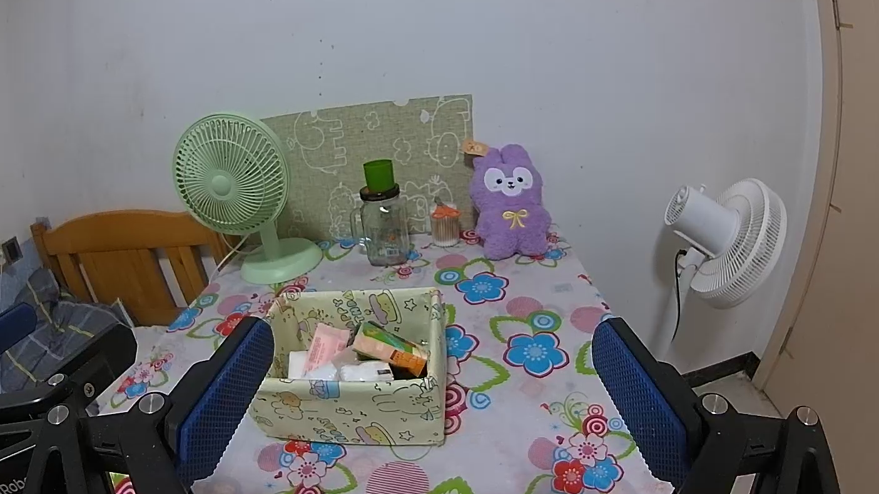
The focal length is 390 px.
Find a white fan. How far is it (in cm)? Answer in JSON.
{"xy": [735, 235], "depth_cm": 60.8}
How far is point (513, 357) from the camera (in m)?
0.446
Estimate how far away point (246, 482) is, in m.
0.283
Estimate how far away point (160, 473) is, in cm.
4.4
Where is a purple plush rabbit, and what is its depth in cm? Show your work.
Pixel: (505, 187)
Edges: (474, 206), (541, 197)
Size in the image = sqrt((541 - 474)^2 + (206 - 197)^2) = 68 px
True size ≈ 12.6 cm
Distance = focal length * true size / size in the image = 390 * 12.6 / 68 = 72.3 cm
